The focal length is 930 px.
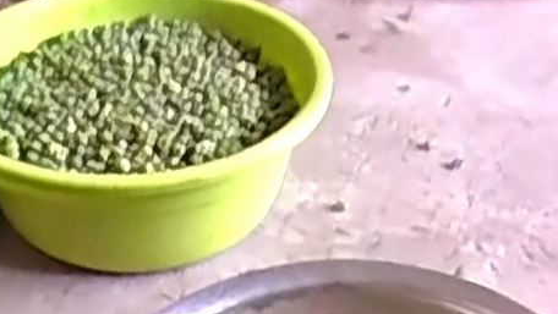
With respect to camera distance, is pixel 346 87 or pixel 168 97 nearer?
pixel 168 97

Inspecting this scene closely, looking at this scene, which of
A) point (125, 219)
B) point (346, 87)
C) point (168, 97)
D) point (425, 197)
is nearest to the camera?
point (125, 219)

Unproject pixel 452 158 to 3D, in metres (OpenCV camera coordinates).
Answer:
(0.238, 0.002, 1.271)

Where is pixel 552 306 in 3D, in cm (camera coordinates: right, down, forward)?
(30.3, 16.6, 102.1)

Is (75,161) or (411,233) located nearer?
(75,161)

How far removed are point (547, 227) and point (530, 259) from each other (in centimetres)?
8.0

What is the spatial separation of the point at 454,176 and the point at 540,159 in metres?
0.132

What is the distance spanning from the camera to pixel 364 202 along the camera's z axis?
44.86 inches

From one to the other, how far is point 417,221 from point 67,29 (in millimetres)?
508

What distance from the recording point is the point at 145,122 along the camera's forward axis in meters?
1.029

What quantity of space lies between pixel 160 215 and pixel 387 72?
55.6cm

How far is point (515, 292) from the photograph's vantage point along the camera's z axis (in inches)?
40.41

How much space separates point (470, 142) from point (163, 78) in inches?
17.47

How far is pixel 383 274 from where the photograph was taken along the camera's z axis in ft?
2.809

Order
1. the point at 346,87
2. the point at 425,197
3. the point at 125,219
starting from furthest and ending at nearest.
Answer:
the point at 346,87
the point at 425,197
the point at 125,219

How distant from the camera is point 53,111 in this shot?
1.047 metres

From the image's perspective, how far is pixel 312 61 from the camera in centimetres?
112.1

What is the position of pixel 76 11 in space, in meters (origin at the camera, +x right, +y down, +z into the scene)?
(-0.260, -0.187, 1.212)

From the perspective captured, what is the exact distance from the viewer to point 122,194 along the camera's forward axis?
2.992ft

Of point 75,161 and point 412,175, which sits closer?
point 75,161

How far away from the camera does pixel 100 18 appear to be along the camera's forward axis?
4.009 feet

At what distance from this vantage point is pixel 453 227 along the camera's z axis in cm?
111.8

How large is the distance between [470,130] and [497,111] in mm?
74
